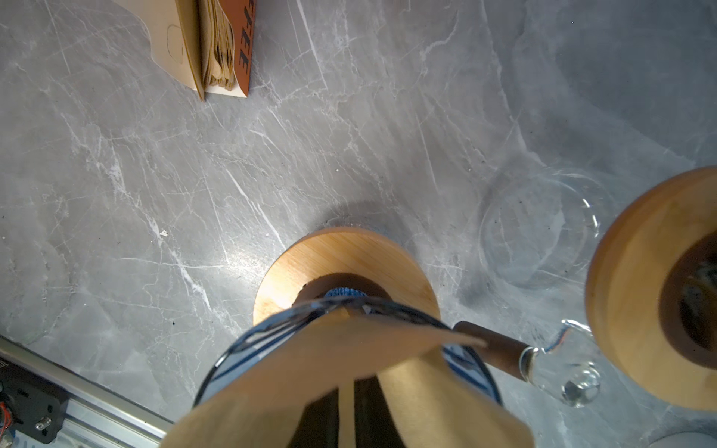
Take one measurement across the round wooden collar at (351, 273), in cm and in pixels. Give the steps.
Actual span ≈ 8.7 cm
Opposite edges: (264, 276), (422, 272)
Span in pixels = sqrt((422 - 264)^2 + (276 - 272)^2) = 158 px
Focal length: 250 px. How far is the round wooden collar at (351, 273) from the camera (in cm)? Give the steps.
Depth = focal length * actual span / span in pixels = 250 * 8.7 / 158 = 13.8 cm
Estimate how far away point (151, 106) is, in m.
0.230
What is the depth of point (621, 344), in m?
0.108
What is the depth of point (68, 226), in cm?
25.8
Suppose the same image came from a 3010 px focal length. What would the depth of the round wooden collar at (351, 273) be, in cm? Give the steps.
Depth = focal length * actual span / span in pixels = 3010 * 8.7 / 158 = 165.7 cm
